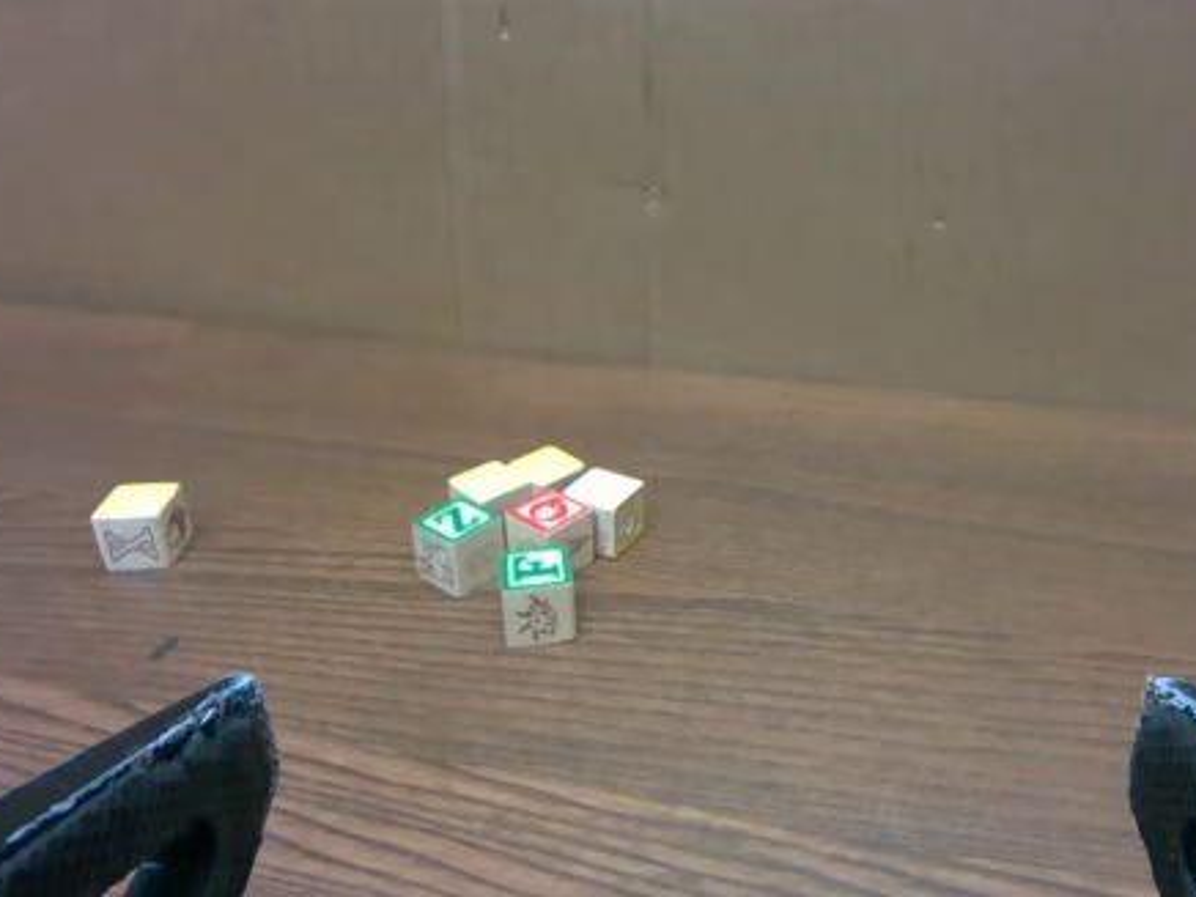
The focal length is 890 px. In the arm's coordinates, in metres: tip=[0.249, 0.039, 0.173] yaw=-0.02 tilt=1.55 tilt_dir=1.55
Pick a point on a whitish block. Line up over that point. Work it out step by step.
Whitish block: at (459, 530)
Where the gripper would land: below the image
Error right in the image ≈ -0.107 m
Error up in the image ≈ 0.268 m
Image right, in the arm's axes = (cos(yaw), sin(yaw)) = (cos(-0.02), sin(-0.02)) = (1.000, -0.020)
Image up, in the arm's axes = (-sin(yaw), cos(yaw)) = (0.020, 1.000)
Move = error right * image right + error up * image up = -0.107 * (1.000, -0.020) + 0.268 * (0.020, 1.000) = (-0.102, 0.270) m
New position = tip + move = (0.249, 0.039) + (-0.102, 0.270) = (0.147, 0.309) m
Distance to move = sqrt((-0.102)^2 + 0.270^2) = 0.289 m
Already lined up (within 0.02 m)? 0.289 >= 0.02, so no
